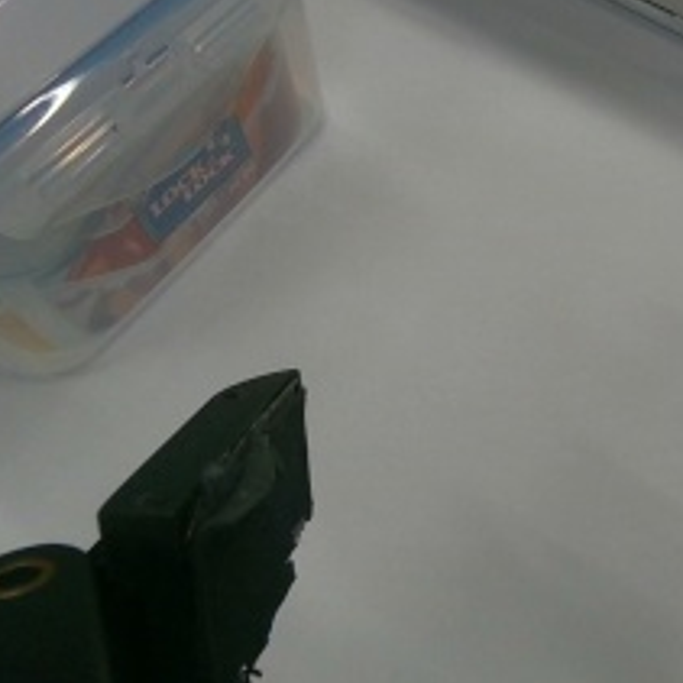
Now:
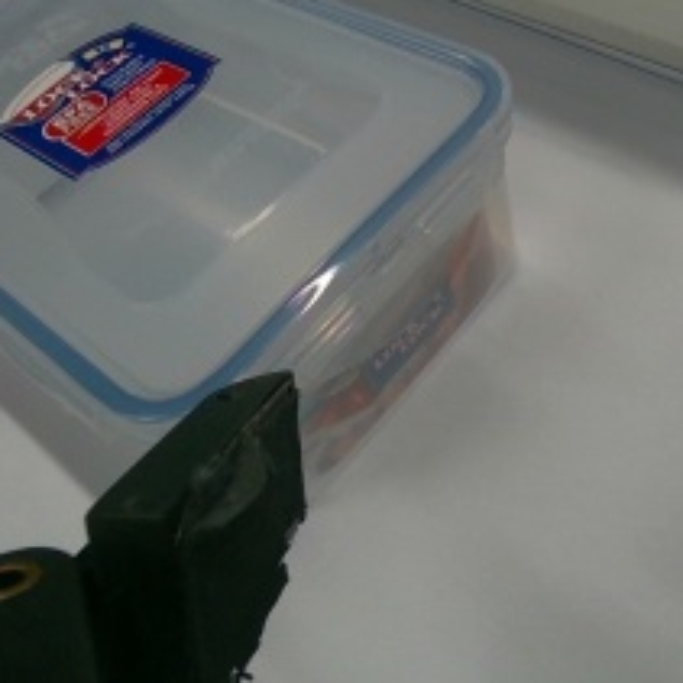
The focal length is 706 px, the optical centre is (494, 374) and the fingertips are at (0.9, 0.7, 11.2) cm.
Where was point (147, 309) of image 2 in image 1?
out of view
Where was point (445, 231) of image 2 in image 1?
[224, 53]
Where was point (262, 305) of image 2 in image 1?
out of view
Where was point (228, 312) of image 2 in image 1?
out of view
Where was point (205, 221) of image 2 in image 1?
out of view
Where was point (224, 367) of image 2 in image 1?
out of view
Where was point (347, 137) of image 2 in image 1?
out of view
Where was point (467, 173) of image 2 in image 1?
out of view
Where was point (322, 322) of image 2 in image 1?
[66, 136]
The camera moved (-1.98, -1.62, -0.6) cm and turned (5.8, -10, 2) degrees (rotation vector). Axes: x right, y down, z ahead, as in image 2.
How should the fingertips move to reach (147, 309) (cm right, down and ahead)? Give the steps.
Same point in image 1: out of view, so can't triangulate
Depth ≈ 15.2 cm
Right of the camera = (x - centre x) * depth / focal length = (147 - 494) * 15.2 / 706 = -7.5 cm
Down from the camera = (y - centre y) * depth / focal length = (309 - 374) * 15.2 / 706 = -1.4 cm
From the fingertips = (right, down, depth) - fingertips = (-7.5, -1.4, 15.2) - (0.9, 0.7, 11.2) = (-8.4, -2.1, 4.0) cm
Between the fingers? no
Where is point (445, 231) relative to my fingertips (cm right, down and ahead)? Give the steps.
Same point in image 1: (224, 53)
Lens distortion: small
Corrected for the turn = (224, 53) rotated by (-5.8, 10, -2) degrees = (356, 156)
Disparity in x = 356 - 445 = -89 px
Pixels from centre = 356 - 494 = -138 px
Depth = (focal length * move right - pixels from centre * move ahead) / disparity = (706 * (-1.98) - (-138) * (-0.6)) / (-89) = (-1397.88 - 82.8) / (-89) = -1480.68 / (-89) = 16.6 cm
Right of the camera = (x - centre x) * depth / focal length = (445 - 494) * 16.6 / 706 = -1.2 cm
Down from the camera = (y - centre y) * depth / focal length = (231 - 374) * 16.6 / 706 = -3.4 cm
From the fingertips = (right, down, depth) - fingertips = (-1.2, -3.4, 16.6) - (0.9, 0.7, 11.2) = (-2.1, -4.1, 5.4) cm
Between the fingers? no
